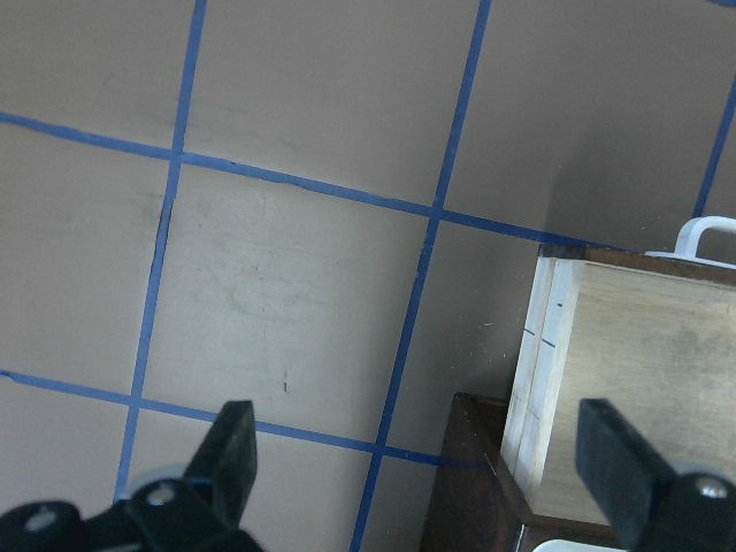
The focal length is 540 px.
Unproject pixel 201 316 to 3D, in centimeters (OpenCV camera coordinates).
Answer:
(-16.3, 3.9, 49.9)

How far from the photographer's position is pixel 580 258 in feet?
1.074

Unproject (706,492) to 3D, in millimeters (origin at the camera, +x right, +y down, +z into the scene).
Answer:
(58, 39, 95)

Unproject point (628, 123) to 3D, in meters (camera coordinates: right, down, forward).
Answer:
(0.227, -0.137, 0.485)

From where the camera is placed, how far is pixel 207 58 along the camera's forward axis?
18.34 inches

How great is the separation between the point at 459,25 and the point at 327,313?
0.282m

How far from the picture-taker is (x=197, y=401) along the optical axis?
1.677 ft

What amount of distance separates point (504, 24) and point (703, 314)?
28.9 cm

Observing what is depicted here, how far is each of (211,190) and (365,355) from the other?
0.207 meters

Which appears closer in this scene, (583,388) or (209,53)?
(583,388)

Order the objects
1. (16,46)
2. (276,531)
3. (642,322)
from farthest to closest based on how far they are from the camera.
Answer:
(276,531)
(16,46)
(642,322)

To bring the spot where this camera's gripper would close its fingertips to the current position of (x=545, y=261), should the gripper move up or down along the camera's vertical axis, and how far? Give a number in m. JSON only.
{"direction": "up", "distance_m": 0.048}

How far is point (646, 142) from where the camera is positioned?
1.602 ft

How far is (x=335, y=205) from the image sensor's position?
48.8 cm

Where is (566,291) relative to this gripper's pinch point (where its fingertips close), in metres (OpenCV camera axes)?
(0.109, -0.028, 0.183)

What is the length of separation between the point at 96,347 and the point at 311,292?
207mm

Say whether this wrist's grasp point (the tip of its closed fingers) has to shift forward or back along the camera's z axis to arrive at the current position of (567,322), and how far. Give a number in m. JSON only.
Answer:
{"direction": "forward", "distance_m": 0.180}

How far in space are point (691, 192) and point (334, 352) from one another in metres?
0.364

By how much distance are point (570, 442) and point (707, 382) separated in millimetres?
111

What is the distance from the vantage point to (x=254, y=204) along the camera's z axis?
48.6 cm

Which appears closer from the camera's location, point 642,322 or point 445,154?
point 642,322

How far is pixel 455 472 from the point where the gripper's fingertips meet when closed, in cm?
33.6

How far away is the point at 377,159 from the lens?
0.483m

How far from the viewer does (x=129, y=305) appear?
49.6 centimetres

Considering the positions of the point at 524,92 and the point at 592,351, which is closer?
the point at 592,351

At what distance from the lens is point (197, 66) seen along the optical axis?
1.531 ft

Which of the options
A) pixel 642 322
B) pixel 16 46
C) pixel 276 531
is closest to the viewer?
pixel 642 322
